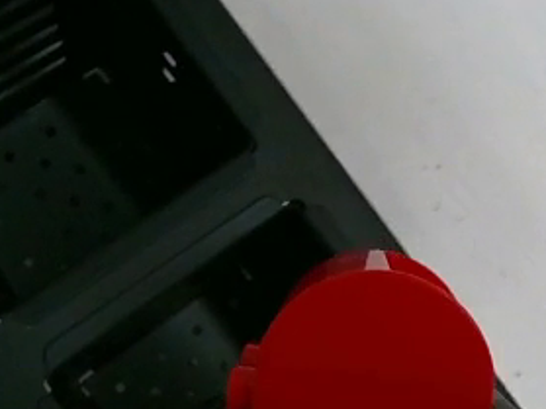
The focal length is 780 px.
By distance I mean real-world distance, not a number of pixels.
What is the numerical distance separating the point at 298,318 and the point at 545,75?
0.958ft

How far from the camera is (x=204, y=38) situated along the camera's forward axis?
208 millimetres

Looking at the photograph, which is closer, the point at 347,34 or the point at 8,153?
the point at 8,153

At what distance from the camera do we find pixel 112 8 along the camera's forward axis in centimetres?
23.1

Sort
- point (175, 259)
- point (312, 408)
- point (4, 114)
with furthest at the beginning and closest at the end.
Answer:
point (4, 114), point (175, 259), point (312, 408)

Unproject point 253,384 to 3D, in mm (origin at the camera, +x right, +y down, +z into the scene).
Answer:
(-3, 30, 126)

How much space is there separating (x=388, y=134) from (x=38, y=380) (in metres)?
0.213

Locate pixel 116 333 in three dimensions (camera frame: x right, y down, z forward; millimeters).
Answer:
(-37, 31, 191)

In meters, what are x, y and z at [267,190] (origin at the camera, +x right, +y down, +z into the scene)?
(-0.001, -0.003, 0.201)

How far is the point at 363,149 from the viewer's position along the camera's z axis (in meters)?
0.348

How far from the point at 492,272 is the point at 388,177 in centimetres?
6.5

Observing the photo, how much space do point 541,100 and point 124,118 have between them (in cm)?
19.6

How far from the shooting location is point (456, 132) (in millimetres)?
358

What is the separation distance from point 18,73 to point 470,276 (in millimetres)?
199

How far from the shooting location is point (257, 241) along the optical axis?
0.677 ft

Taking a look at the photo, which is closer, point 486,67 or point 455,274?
point 455,274

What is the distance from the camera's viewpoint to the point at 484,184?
1.164 feet

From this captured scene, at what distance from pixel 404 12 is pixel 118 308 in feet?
0.764

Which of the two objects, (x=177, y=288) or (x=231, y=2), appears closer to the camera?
(x=177, y=288)

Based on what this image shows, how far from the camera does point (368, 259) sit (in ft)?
0.458

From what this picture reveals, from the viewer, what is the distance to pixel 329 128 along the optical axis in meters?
0.348

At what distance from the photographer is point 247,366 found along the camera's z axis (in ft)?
0.424

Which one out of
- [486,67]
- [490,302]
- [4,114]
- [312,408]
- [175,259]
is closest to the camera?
[312,408]
